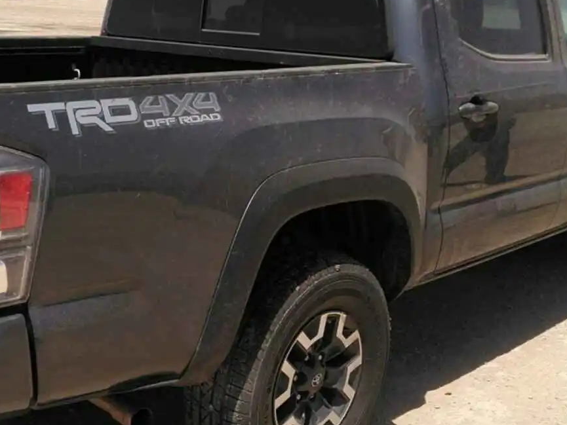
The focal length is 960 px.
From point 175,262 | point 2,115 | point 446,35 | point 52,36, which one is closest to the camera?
point 2,115

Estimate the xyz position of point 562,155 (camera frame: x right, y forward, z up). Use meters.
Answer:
(1.29, 4.59, 0.26)

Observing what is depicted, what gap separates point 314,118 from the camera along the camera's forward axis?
10.5 ft

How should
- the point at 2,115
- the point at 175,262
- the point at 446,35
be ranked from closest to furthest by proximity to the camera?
the point at 2,115
the point at 175,262
the point at 446,35

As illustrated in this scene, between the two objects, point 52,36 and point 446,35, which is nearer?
point 446,35

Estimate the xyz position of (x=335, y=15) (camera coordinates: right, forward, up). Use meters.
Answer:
(0.21, 3.93, 0.79)

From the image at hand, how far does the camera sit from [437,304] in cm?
566

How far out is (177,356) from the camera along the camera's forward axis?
9.42 ft

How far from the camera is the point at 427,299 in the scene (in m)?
5.73

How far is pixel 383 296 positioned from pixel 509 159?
38.3 inches

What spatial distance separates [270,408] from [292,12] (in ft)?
5.71

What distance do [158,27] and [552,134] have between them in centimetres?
192

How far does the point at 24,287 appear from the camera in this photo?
245 cm

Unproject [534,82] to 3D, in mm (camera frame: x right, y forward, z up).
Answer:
(1085, 4319, 559)

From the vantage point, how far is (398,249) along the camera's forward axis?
148 inches

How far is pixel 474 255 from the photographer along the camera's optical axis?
424 cm

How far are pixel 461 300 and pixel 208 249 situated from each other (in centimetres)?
322

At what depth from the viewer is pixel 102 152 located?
2544 millimetres

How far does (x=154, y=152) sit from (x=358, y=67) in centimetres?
102

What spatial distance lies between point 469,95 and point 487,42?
33cm

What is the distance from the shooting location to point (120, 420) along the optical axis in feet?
9.49

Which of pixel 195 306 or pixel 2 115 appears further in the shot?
pixel 195 306

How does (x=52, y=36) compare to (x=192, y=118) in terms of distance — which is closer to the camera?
(x=192, y=118)
